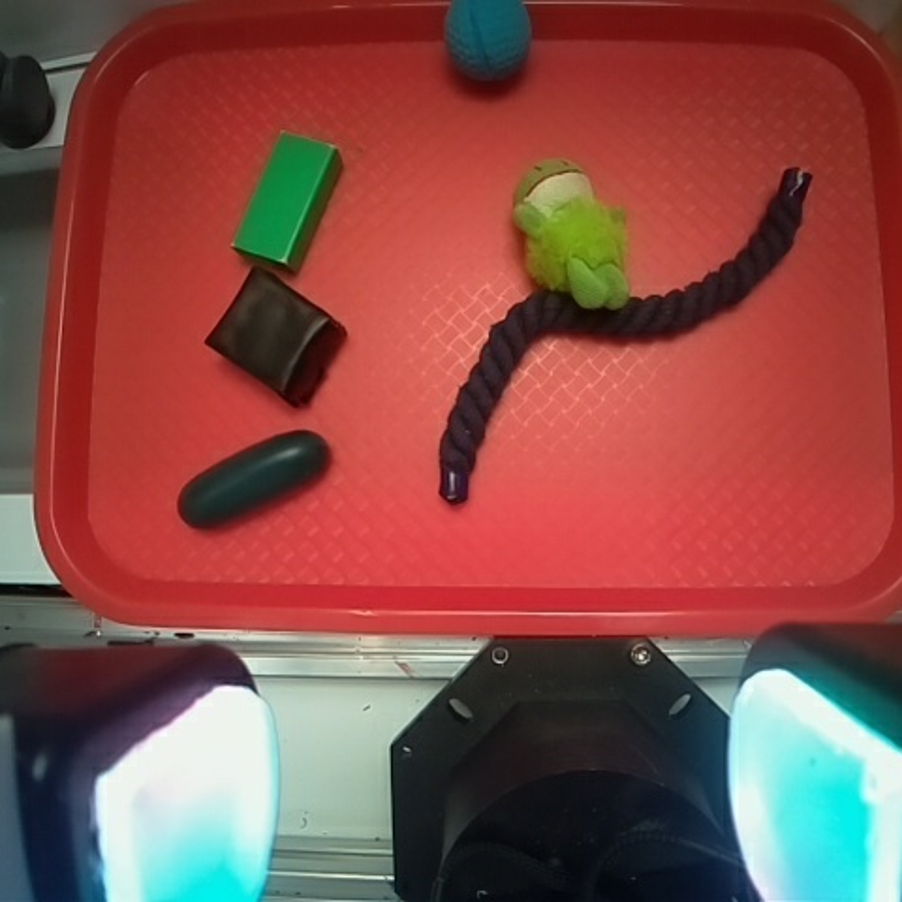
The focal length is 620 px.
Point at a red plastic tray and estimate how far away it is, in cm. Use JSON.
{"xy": [497, 575], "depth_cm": 28.4}
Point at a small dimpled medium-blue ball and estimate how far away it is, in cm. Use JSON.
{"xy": [489, 38], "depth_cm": 27.5}
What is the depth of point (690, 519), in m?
0.28
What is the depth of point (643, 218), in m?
0.30
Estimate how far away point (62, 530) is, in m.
0.28
